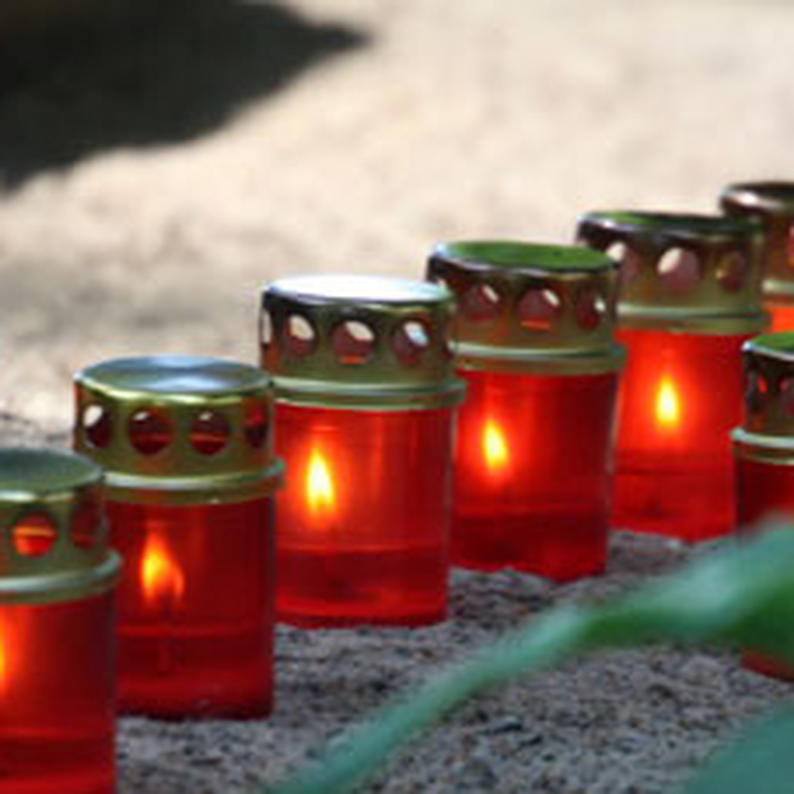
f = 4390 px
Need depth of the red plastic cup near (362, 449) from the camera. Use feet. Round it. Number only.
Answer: 5
